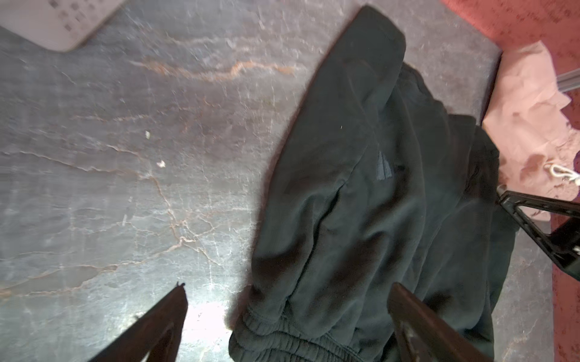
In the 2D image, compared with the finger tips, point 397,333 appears lower.
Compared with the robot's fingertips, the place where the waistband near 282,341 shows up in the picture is lower.
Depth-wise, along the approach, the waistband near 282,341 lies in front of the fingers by 6.3 cm.
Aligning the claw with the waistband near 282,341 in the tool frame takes 0.4 cm to the left and 15.9 cm down.
